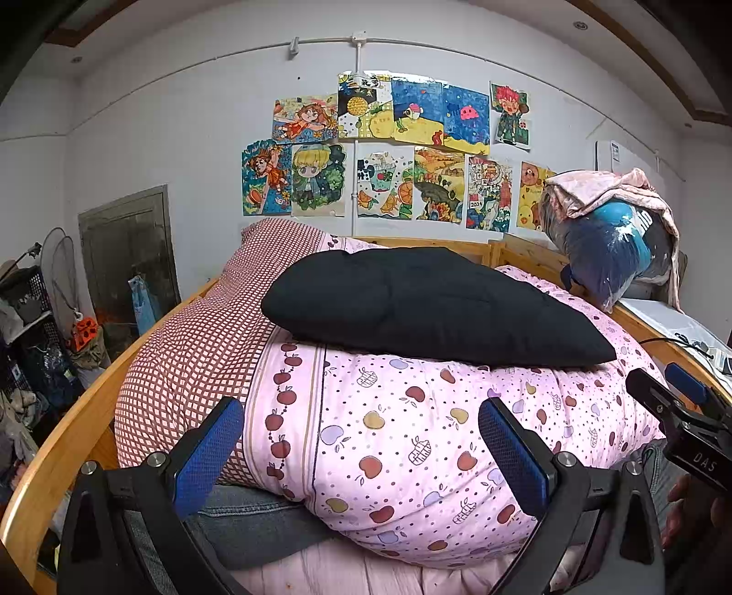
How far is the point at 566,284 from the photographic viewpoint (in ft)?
2.286

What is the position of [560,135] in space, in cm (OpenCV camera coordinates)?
(110.2, -100.5, 101.8)

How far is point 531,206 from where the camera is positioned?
121.6 cm

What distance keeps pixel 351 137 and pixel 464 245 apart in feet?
2.407

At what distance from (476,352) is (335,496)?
21.2 cm

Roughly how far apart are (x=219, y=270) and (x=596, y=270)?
5.245 ft

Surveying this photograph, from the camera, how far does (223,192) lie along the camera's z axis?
1179 millimetres

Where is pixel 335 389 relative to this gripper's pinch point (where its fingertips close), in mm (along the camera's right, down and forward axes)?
(-25, 34, 126)

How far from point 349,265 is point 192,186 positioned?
1326 mm

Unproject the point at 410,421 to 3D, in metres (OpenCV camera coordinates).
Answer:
(0.042, 0.091, 0.232)

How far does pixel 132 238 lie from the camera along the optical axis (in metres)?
1.240

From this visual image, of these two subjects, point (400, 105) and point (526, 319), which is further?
point (400, 105)

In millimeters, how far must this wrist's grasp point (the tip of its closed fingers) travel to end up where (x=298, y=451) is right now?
115

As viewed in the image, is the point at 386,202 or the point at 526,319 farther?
the point at 386,202

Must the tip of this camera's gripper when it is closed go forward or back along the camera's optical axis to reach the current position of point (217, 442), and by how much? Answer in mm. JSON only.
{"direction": "back", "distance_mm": 48}

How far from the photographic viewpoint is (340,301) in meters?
0.286

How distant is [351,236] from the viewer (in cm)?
128.3

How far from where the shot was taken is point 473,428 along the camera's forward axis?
23.0 centimetres

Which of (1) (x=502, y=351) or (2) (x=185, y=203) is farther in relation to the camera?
(2) (x=185, y=203)

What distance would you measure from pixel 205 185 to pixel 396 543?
153.9cm

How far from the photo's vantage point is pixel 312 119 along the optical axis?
1.047 m

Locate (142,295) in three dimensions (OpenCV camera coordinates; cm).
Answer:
(-138.1, -13.1, 136.5)

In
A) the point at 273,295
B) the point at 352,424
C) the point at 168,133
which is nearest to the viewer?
the point at 352,424

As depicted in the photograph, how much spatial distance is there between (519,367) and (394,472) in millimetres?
224

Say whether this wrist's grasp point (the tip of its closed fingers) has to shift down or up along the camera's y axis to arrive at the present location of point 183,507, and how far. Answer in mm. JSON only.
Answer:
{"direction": "down", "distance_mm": 18}

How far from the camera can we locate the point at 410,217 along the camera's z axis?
1.250 meters

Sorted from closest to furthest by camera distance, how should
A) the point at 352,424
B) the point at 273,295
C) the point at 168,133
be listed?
the point at 352,424 < the point at 273,295 < the point at 168,133
